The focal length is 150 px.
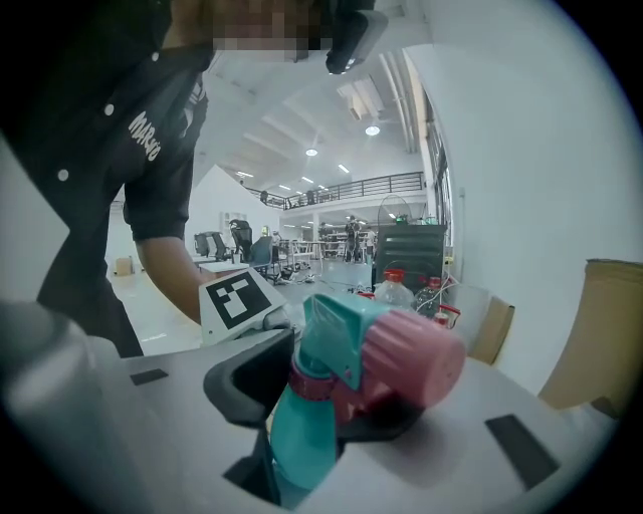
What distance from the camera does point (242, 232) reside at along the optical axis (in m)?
2.63

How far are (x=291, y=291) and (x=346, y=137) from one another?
6077 millimetres

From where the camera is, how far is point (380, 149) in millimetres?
5181

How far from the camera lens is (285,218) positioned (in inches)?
279.91

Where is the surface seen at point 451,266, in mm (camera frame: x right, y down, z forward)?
(1518, 167, 1428)

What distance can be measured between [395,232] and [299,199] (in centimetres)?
645.8

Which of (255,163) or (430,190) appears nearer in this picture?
(430,190)

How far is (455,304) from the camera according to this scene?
2.120ft

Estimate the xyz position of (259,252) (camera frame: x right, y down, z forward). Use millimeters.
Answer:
(-895, 5, 2181)

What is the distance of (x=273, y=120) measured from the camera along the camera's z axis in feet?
14.30

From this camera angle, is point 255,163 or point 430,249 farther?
point 255,163

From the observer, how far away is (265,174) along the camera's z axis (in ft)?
20.83

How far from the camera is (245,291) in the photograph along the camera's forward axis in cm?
15.0

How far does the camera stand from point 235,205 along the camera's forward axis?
4984 mm

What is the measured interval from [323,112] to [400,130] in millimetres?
2763

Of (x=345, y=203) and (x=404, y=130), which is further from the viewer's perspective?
(x=345, y=203)

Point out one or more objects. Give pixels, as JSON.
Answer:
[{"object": "pink collar", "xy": [293, 387]}]

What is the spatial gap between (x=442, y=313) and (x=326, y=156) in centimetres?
707.1
